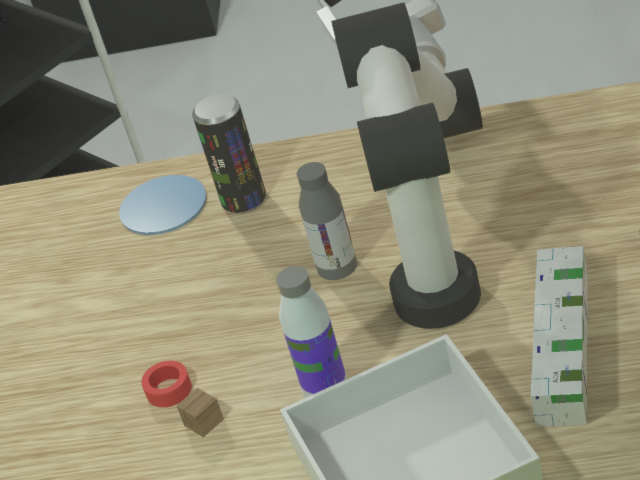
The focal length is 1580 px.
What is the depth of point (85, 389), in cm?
161.6
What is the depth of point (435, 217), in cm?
151.0
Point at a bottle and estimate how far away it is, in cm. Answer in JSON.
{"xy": [308, 332], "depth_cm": 146.6}
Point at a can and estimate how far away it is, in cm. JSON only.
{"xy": [229, 153], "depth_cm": 172.5}
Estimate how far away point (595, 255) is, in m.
1.606
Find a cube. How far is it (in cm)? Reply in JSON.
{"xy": [200, 412], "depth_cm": 151.3}
